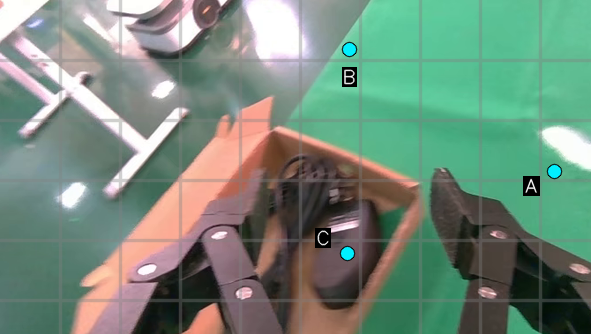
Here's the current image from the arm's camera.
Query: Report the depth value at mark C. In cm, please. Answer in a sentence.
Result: Mark C has a depth from the camera of 33.0 centimetres.
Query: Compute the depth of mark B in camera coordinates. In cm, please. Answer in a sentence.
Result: Mark B lies at roughly 52.8 centimetres from the camera.
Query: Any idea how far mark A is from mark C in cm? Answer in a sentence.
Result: Measured in 3D, the distance from mark A to mark C is 20.6 centimetres.
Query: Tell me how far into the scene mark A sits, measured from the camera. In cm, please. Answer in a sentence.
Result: Mark A has a depth from the camera of 33.3 centimetres.
